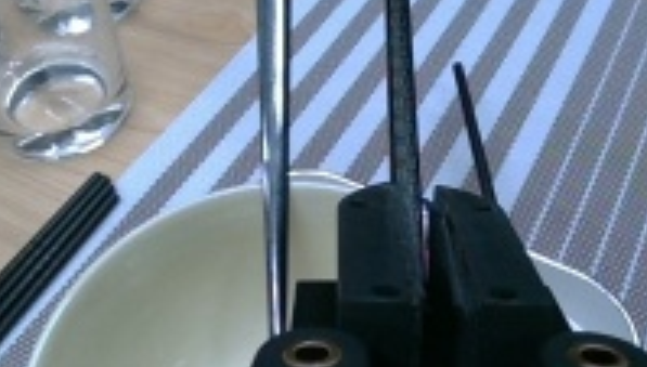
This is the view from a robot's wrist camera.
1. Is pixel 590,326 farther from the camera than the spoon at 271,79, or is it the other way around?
Pixel 590,326.
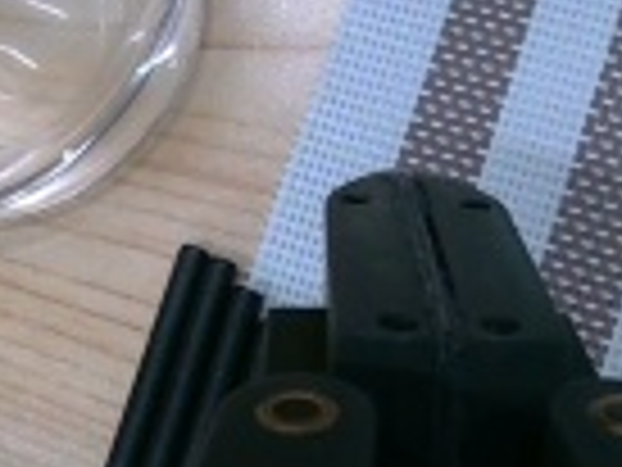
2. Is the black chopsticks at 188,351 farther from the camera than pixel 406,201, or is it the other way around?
The black chopsticks at 188,351.
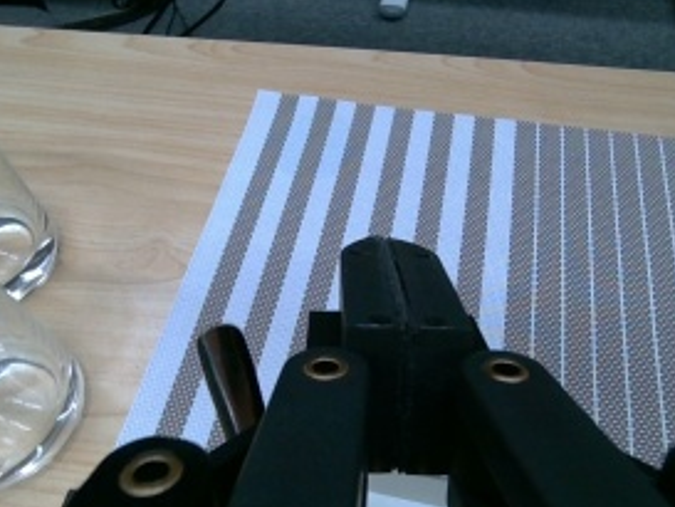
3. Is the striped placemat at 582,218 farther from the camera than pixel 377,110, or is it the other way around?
Pixel 377,110.
